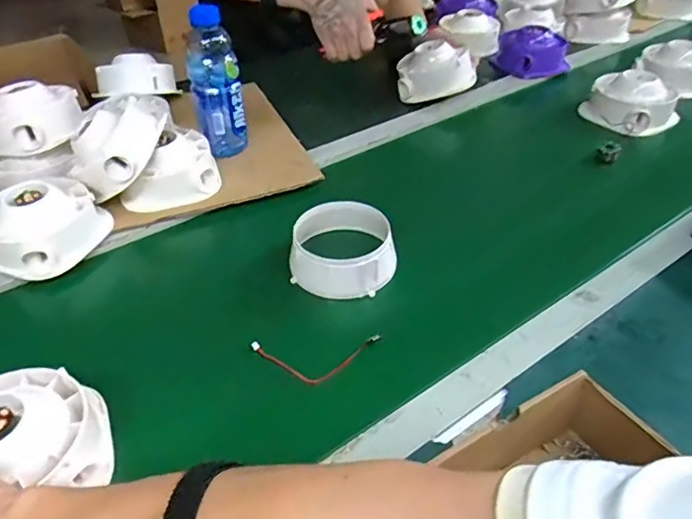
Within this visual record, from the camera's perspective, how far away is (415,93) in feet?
3.246

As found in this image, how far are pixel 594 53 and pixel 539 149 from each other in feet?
1.619

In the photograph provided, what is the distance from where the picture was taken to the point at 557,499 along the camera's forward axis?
208 millimetres

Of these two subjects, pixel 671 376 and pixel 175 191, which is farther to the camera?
pixel 175 191

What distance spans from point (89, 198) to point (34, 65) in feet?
3.811

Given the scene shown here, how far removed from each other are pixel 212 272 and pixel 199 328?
88mm

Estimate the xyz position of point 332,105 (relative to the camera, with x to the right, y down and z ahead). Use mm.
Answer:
(-28, -302, 1042)

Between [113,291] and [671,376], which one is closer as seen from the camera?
[671,376]

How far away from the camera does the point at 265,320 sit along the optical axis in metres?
0.858

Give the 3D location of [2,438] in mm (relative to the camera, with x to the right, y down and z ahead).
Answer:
(-266, 138, 413)

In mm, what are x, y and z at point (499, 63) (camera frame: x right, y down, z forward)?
(331, -425, 1150)

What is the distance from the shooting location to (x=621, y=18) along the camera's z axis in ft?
4.274

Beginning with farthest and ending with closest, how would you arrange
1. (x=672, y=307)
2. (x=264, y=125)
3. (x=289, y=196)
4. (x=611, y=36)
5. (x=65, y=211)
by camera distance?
(x=611, y=36), (x=264, y=125), (x=289, y=196), (x=65, y=211), (x=672, y=307)

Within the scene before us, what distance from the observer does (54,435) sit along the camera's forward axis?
0.422 metres

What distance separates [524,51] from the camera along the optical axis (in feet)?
3.641

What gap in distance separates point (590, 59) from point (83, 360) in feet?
4.360

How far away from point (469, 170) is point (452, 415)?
2.326 feet

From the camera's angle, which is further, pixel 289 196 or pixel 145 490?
pixel 289 196

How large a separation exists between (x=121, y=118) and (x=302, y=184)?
9.99 inches

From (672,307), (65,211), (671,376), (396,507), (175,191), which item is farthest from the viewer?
(175,191)

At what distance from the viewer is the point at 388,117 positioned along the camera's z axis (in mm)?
1004

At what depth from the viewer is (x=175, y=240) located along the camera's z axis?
77.1 cm

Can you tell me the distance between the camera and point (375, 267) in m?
0.588
